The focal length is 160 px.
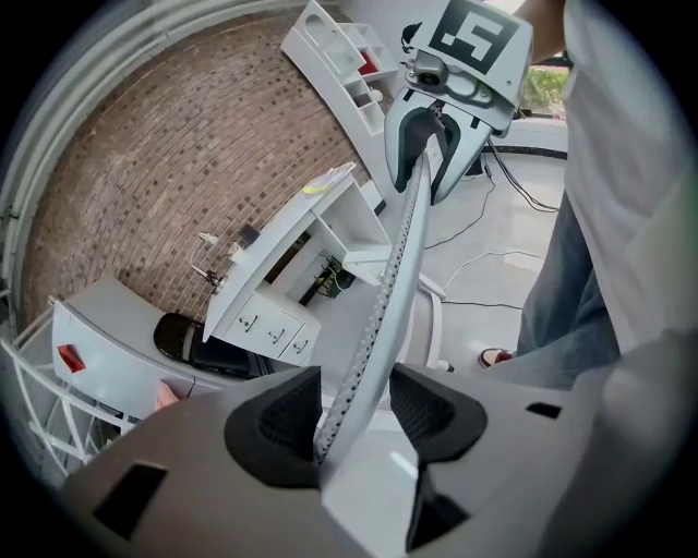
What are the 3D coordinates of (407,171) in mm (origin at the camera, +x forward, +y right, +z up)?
(154, 60, 119)

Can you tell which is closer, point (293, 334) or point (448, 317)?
point (448, 317)

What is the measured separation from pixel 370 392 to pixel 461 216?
58.19 inches

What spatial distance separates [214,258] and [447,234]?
5.689 feet

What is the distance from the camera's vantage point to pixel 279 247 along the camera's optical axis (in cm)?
74.9

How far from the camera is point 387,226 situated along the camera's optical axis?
155.6 cm

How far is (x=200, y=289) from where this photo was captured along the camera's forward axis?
98.0 centimetres

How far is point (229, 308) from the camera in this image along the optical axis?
683 millimetres

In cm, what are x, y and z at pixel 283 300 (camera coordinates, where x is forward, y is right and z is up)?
(108.7, -47.6, -13.0)

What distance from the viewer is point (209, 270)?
85.3cm

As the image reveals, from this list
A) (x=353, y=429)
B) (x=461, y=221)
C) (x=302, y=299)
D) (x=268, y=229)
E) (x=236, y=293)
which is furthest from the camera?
(x=302, y=299)

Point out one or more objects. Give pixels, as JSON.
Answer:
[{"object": "perforated backrest", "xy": [397, 262]}]

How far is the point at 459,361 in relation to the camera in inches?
26.59

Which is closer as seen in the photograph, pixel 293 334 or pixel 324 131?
pixel 293 334

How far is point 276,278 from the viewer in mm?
1226

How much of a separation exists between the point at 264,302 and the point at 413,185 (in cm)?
87.3

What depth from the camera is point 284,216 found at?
0.947 m

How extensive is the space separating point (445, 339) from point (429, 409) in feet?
2.865
